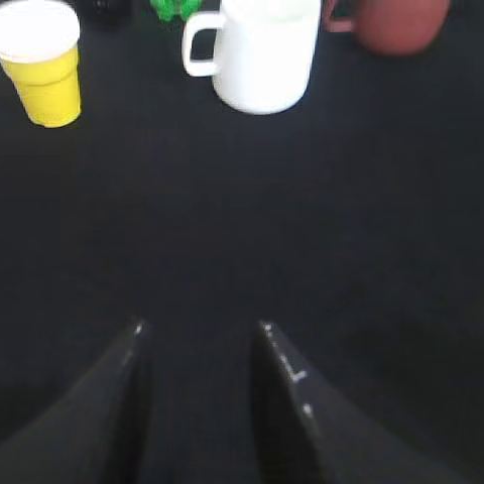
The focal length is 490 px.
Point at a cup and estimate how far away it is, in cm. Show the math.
Position in the image: (31, 35)
Opposite edges: (1, 64), (78, 63)
Size in pixels = sqrt((78 - 1)^2 + (64 - 63)^2) = 77 px
Actual size ≈ 5.8 cm
Distance = focal length * actual size / size in pixels = 490 * 5.8 / 77 = 36.9 cm
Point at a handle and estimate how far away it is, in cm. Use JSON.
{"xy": [202, 20], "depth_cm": 40.9}
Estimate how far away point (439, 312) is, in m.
0.339
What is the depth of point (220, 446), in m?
0.289
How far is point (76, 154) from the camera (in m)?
0.420
